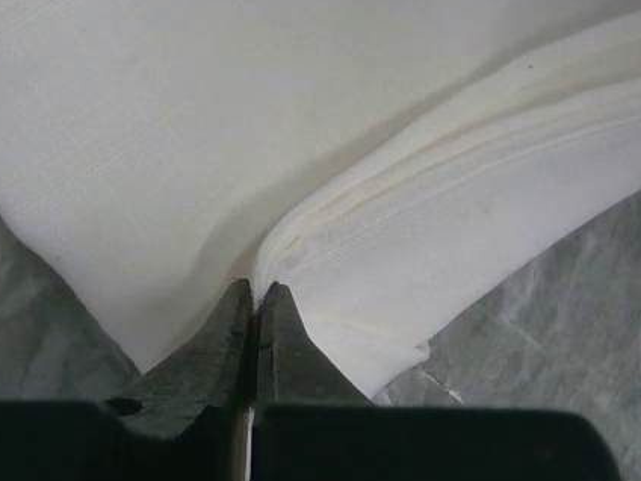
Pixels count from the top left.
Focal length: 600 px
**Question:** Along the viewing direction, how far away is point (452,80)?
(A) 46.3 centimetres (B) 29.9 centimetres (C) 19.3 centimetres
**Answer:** C

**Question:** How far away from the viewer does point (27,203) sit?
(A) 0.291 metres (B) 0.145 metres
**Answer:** B

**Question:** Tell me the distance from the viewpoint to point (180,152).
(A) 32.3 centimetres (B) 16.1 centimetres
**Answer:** B

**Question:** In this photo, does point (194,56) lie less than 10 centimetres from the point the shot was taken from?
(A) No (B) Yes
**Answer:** A

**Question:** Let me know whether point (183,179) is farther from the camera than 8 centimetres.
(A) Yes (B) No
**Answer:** A

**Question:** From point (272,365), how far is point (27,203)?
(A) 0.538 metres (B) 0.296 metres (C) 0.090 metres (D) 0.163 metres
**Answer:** C

